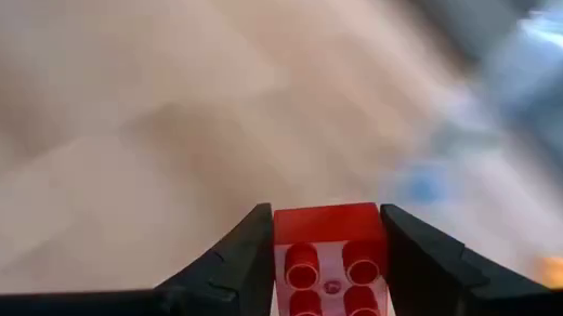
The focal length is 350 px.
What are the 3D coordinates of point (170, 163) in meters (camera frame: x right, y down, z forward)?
(-0.086, 0.005, 0.277)

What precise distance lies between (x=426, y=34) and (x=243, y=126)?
20.8cm

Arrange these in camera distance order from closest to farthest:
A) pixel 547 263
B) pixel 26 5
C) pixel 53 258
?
pixel 53 258 → pixel 26 5 → pixel 547 263

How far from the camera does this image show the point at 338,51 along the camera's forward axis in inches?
12.74

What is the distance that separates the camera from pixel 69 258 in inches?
9.93

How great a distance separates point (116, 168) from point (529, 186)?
0.373 m

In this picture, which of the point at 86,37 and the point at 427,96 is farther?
the point at 427,96

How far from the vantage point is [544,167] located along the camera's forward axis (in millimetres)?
337

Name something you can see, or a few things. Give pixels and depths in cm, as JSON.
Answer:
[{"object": "small red block", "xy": [329, 264], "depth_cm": 9.2}]

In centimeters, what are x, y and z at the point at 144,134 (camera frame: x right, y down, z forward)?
(-10.6, -1.8, 27.8)

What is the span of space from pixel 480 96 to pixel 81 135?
0.359 m

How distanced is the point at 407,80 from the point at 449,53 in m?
0.059

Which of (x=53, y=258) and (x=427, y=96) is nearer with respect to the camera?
(x=53, y=258)

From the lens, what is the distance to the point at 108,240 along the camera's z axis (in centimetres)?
25.9

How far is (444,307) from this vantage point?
64mm

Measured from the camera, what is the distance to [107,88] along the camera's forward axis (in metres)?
0.280

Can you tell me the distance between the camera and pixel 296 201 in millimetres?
289

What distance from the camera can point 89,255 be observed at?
0.836 ft
